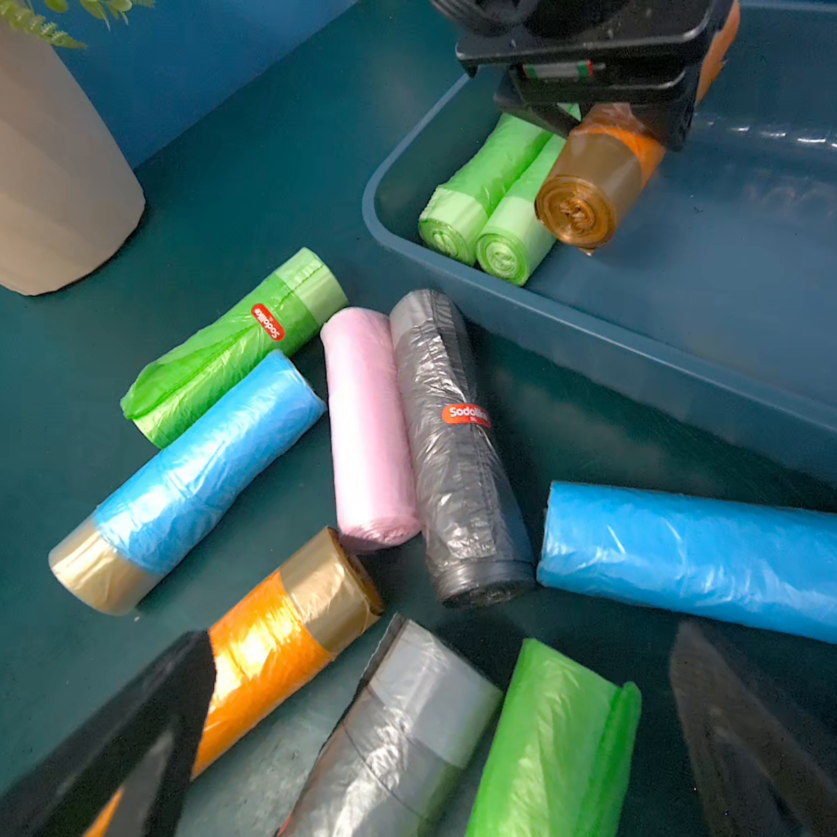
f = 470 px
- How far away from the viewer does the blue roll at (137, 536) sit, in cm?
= 24
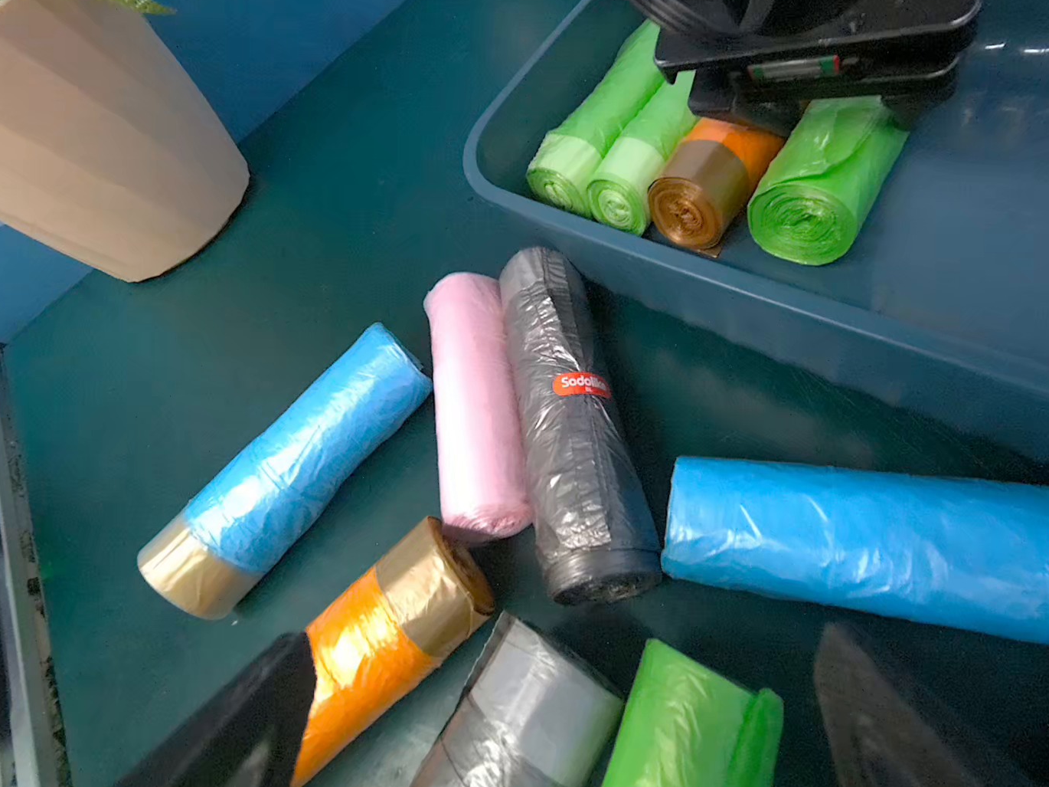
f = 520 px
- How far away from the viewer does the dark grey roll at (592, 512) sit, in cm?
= 19
